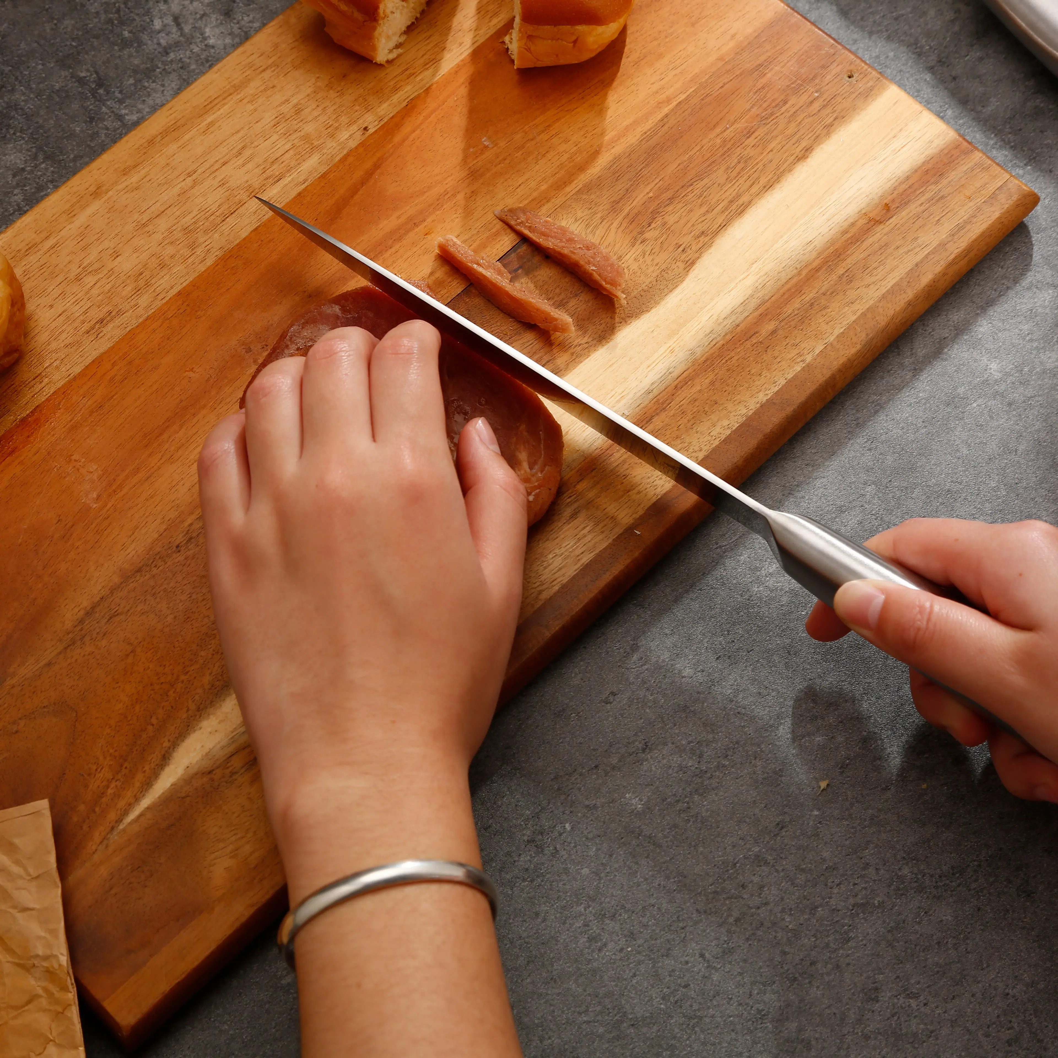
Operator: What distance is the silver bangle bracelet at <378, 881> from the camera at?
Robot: Approx. 40cm.
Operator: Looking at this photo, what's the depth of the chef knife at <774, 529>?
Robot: Approx. 45cm.
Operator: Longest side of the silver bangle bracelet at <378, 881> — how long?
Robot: Approx. 6cm.
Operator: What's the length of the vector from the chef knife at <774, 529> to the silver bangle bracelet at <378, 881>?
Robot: Approx. 17cm.
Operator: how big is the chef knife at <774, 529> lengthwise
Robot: Approx. 32cm.
